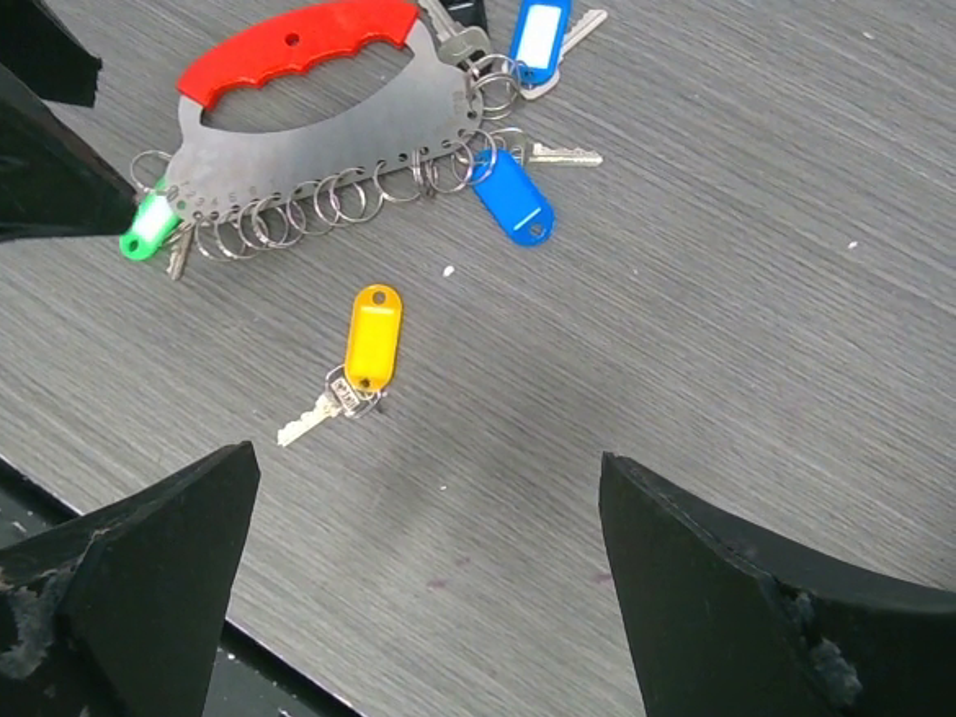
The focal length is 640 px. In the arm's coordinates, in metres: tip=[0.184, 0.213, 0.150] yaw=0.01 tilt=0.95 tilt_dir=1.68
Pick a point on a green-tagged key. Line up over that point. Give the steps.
Green-tagged key: pixel (156, 221)
Spot straight below the gripper: (471, 453)
Error right in the picture ≈ -0.147 m
Error up in the picture ≈ 0.106 m
Picture right, in the arm's axes = (cos(yaw), sin(yaw)) = (cos(0.01), sin(0.01)) = (1.000, 0.010)
Picture up, in the arm's axes = (-sin(yaw), cos(yaw)) = (-0.010, 1.000)
Move = error right × picture right + error up × picture up = -0.147 × (1.000, 0.010) + 0.106 × (-0.010, 1.000) = (-0.148, 0.105) m
New position = tip + move = (0.184, 0.213) + (-0.148, 0.105) = (0.036, 0.318) m
Length of the move = √((-0.148)² + 0.105²) = 0.181 m
Lined up to begin with (within 0.02 m)? 0.181 ≥ 0.02, so no
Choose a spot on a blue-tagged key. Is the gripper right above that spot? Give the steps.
Blue-tagged key: pixel (540, 31)
Spot straight below the gripper: (471, 453)
Error right in the picture ≈ 0.031 m
Error up in the picture ≈ 0.188 m
Picture right, in the arm's axes = (cos(yaw), sin(yaw)) = (cos(0.01), sin(0.01)) = (1.000, 0.010)
Picture up, in the arm's axes = (-sin(yaw), cos(yaw)) = (-0.010, 1.000)
Move = error right × picture right + error up × picture up = 0.031 × (1.000, 0.010) + 0.188 × (-0.010, 1.000) = (0.029, 0.188) m
New position = tip + move = (0.184, 0.213) + (0.029, 0.188) = (0.213, 0.401) m
Length of the move = √(0.029² + 0.188²) = 0.190 m
Lined up (within 0.02 m)? 0.190 ≥ 0.02, so no
